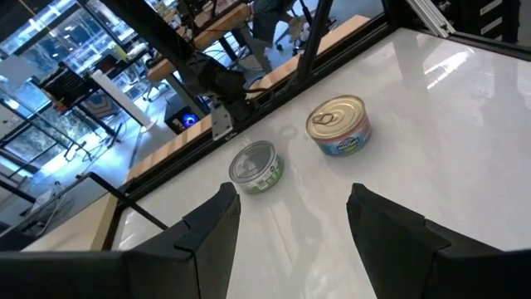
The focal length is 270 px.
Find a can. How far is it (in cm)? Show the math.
Location: (338, 125)
Opposite edges: (311, 136), (368, 117)
Size in the image = √((368 − 311)² + (136 − 117)²) = 60 px
Physical size ≈ 7.8 cm
Depth = focal length × physical size / size in the image = 270 × 7.8 / 60 = 35.1 cm
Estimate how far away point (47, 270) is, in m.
0.036
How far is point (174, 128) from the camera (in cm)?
216.7
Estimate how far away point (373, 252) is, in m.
0.084
